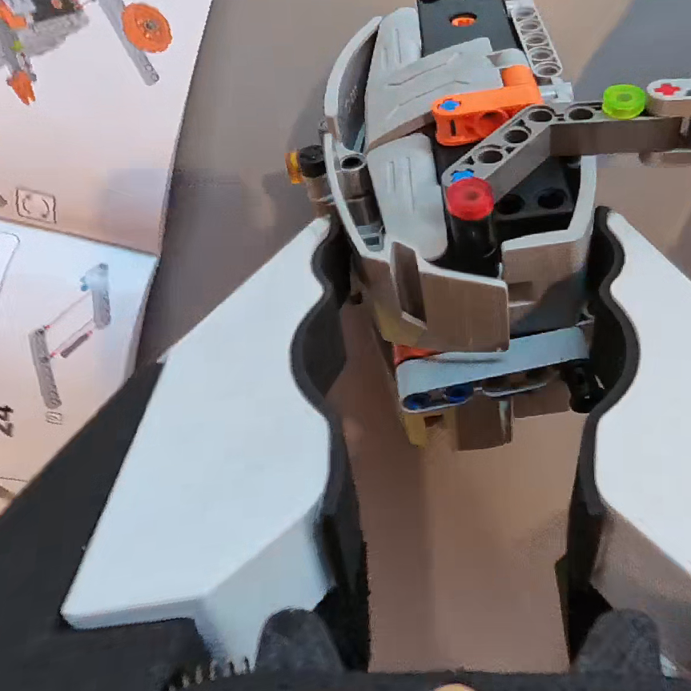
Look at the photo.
Give me the depth of point (213, 54). Report lengths in cm. The estimated depth of point (213, 54) from the camera is 21.3 centimetres.
Assess if point (370, 352) is at a larger distance from the camera than point (105, 425). Answer yes or no. Yes
Distance of point (433, 548) from the lens (cm)? Point (433, 548) lies at roughly 29.0 centimetres from the camera.
From the camera, how far is point (611, 237) (cm)? The camera is separated from point (611, 237) by 11.2 centimetres.
closer one? point (350, 407) / point (352, 25) In the comparison between point (350, 407) and point (352, 25), the closer to the camera is point (352, 25).
I'd like to know the distance between point (105, 425) and point (611, 237). Report lengths in cm. A straight line from point (105, 425) to point (611, 237) would be 8.7 centimetres long.
